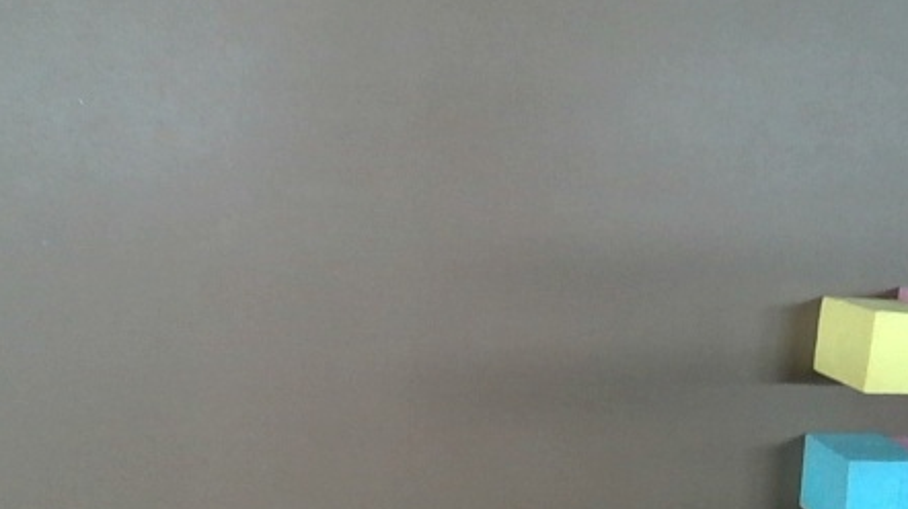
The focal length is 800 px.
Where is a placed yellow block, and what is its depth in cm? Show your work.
Location: (878, 343)
Opposite edges: (879, 392), (889, 300)
Size in the image = √((889 − 879)² + (392 − 300)²) = 93 px
Actual size ≈ 6.6 cm
Depth = focal length × actual size ÷ size in the image = 800 × 6.6 ÷ 93 = 56.8 cm
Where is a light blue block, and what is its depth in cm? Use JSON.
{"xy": [863, 485], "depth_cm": 57.3}
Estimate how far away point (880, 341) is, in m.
0.546
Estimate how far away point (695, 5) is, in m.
0.581
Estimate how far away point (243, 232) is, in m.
0.592
